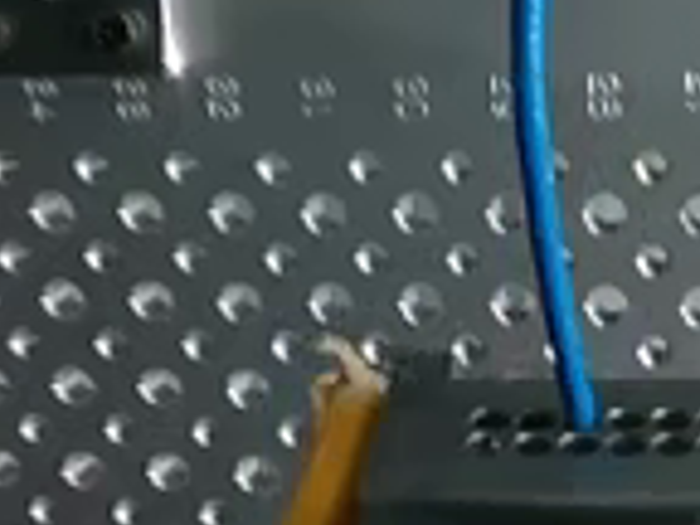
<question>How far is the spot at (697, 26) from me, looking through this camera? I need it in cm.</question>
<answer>28.0</answer>
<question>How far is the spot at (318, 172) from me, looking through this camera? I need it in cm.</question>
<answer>31.1</answer>
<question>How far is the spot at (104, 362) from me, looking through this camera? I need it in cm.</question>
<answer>33.7</answer>
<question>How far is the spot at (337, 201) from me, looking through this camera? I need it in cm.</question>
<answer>31.3</answer>
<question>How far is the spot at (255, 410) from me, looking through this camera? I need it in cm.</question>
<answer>33.0</answer>
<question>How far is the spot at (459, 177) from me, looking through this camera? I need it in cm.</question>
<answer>30.4</answer>
